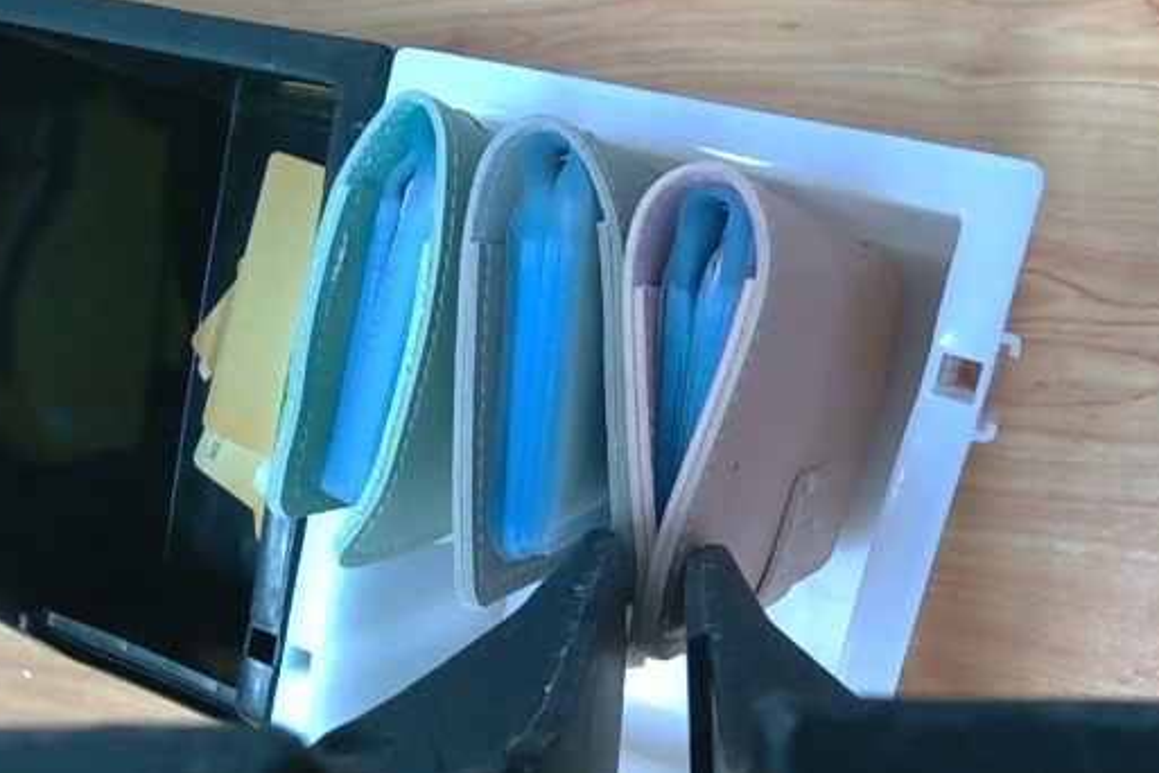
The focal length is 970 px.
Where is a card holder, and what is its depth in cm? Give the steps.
Location: (362, 455)
Edge pixels: (353, 564), (395, 98)
Span in the image = √((395 - 353)² + (564 - 98)²) = 468 px
Actual span ≈ 7.5 cm
Distance = focal length × actual span / span in the image = 970 × 7.5 / 468 = 15.5 cm
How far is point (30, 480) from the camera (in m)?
0.261
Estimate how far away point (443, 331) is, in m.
0.152
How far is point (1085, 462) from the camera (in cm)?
22.1
